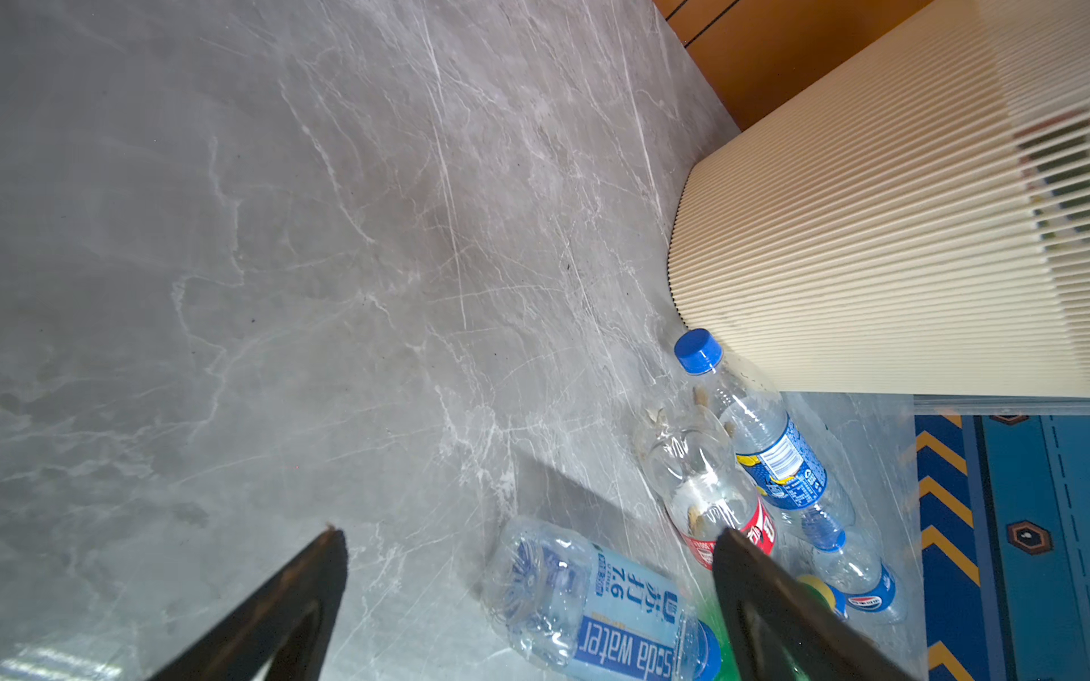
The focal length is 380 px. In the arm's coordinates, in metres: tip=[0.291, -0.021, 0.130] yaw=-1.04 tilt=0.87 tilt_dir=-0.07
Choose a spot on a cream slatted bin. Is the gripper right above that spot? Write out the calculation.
Cream slatted bin: pixel (880, 247)
Spot straight below the gripper: (392, 490)
Error right in the image: about 0.228 m
Error up in the image: about 0.121 m
Image right, in the arm's axes = (cos(yaw), sin(yaw)) = (cos(-1.04), sin(-1.04)) = (0.506, -0.862)
Image up, in the arm's axes = (-sin(yaw), cos(yaw)) = (0.862, 0.506)
Move = error right * image right + error up * image up = 0.228 * (0.506, -0.862) + 0.121 * (0.862, 0.506) = (0.220, -0.135) m
New position = tip + move = (0.291, -0.021) + (0.220, -0.135) = (0.511, -0.156) m
Length of the move = sqrt(0.220^2 + (-0.135)^2) = 0.258 m
Lined up (within 0.02 m)? 0.258 >= 0.02, so no
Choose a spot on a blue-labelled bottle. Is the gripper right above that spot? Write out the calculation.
Blue-labelled bottle: pixel (732, 389)
Spot straight below the gripper: (392, 490)
Error right in the image: about 0.241 m
Error up in the image: about 0.053 m
Image right, in the arm's axes = (cos(yaw), sin(yaw)) = (cos(-1.04), sin(-1.04)) = (0.506, -0.862)
Image up, in the arm's axes = (-sin(yaw), cos(yaw)) = (0.862, 0.506)
Move = error right * image right + error up * image up = 0.241 * (0.506, -0.862) + 0.053 * (0.862, 0.506) = (0.168, -0.181) m
New position = tip + move = (0.291, -0.021) + (0.168, -0.181) = (0.459, -0.202) m
Length of the move = sqrt(0.168^2 + (-0.181)^2) = 0.247 m
Lined up (within 0.02 m)? 0.247 >= 0.02, so no
